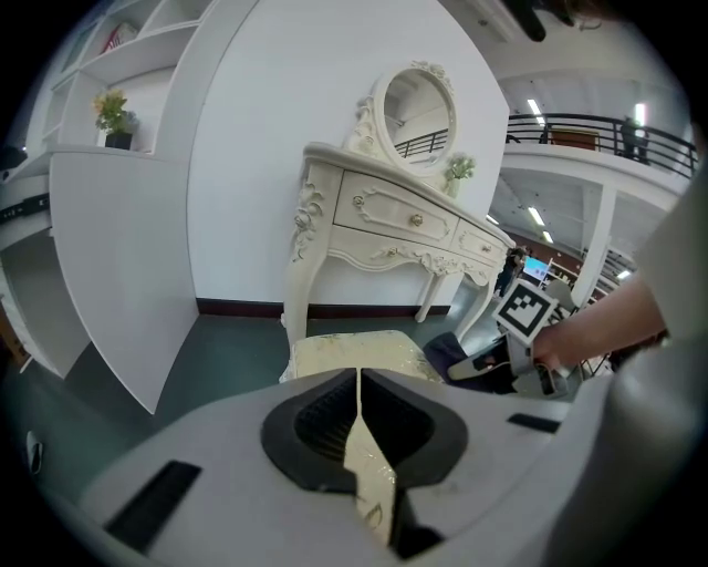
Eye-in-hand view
1. Can you tell if the white dressing table at pixel x=387, y=210 is more than 28 centimeters away from the camera? Write 1 for yes and 0 for no.
1
2. At what distance from the camera does the surface at x=282, y=300 appear?
Approximately 87.5 centimeters.
3. Which one is farther, camera-wise: the surface at x=251, y=281 or the surface at x=340, y=430?
The surface at x=251, y=281.
4. depth from camera for the surface at x=365, y=168
Approximately 30.8 centimeters.
